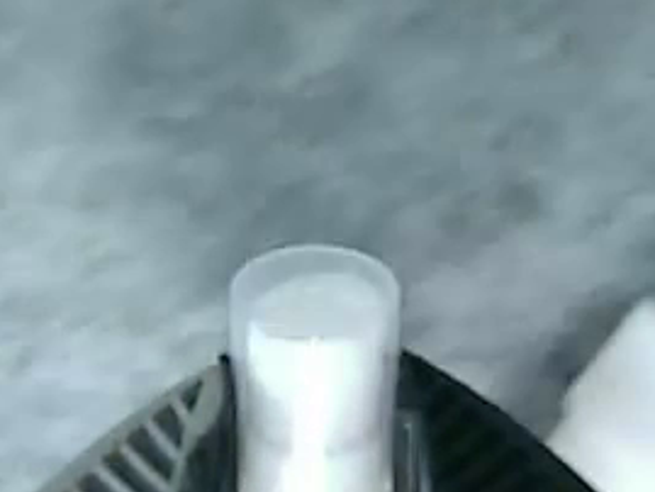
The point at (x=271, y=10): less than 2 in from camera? No.
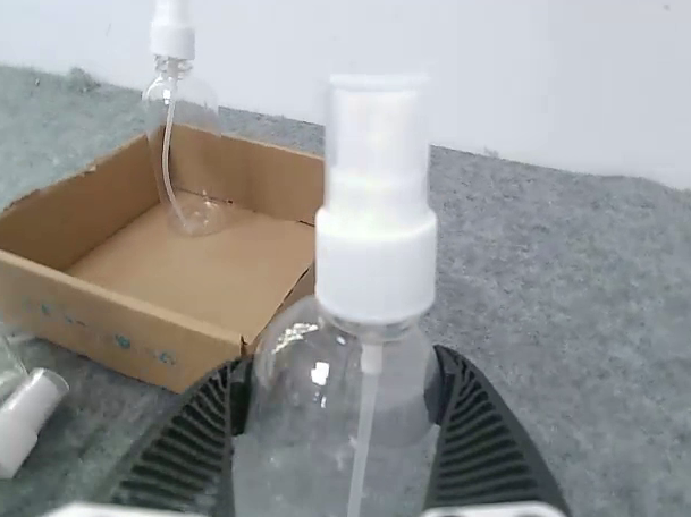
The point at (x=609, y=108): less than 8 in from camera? No.
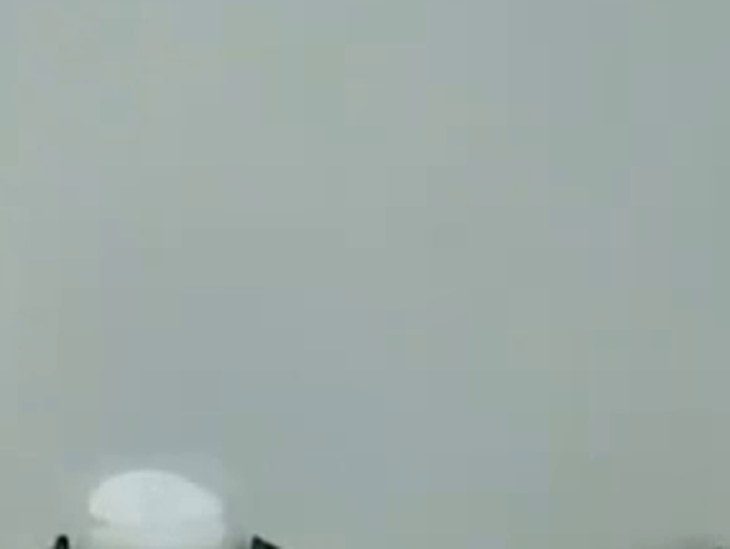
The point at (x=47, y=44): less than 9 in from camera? No.
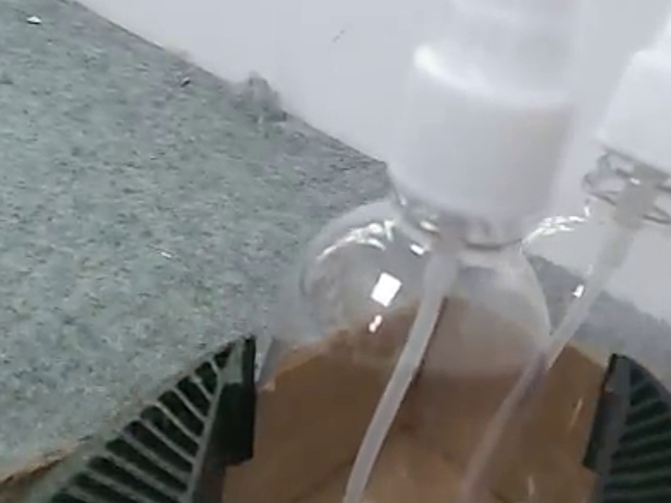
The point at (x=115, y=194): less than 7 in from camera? No.
